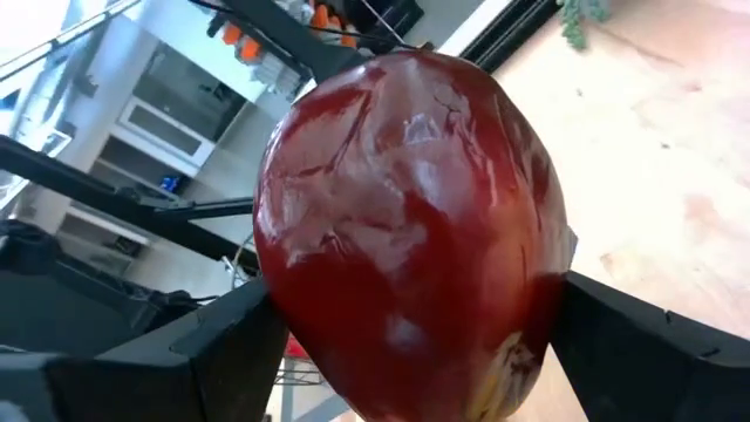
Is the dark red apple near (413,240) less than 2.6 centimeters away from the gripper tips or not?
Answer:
nope
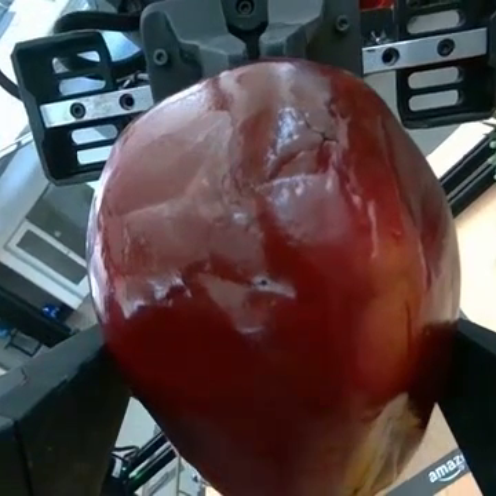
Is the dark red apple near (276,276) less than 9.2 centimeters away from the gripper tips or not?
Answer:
yep
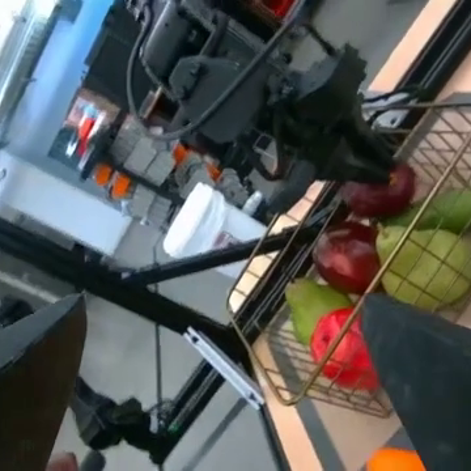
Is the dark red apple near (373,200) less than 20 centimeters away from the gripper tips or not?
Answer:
nope
